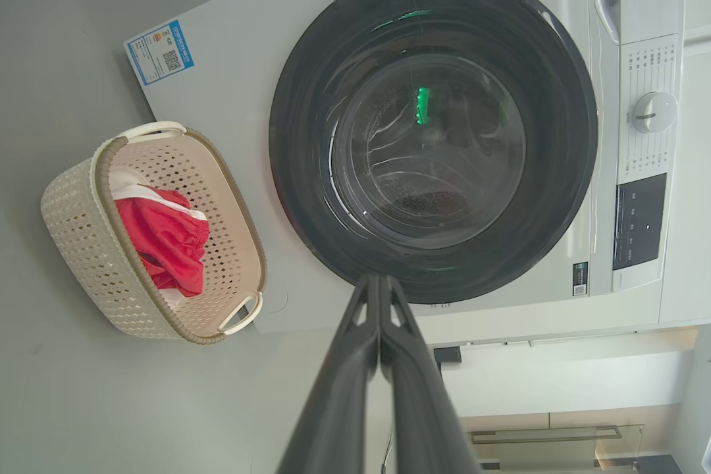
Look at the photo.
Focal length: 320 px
Does a 10 centimetres opening suffice to grasp the small blue label across its width? Return a boolean.
True

